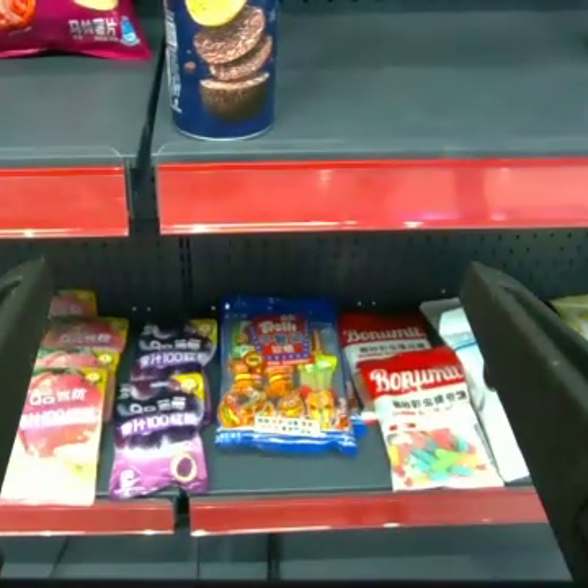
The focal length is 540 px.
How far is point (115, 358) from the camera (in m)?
0.69
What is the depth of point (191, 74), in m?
0.30
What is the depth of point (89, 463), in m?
0.60
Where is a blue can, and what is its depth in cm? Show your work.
Position in the image: (221, 66)
Endpoints: (169, 70), (275, 70)
Size in pixels = 275 - 169 = 106 px
Physical size ≈ 6.1 cm
Depth = focal length * physical size / size in pixels = 540 * 6.1 / 106 = 31.1 cm
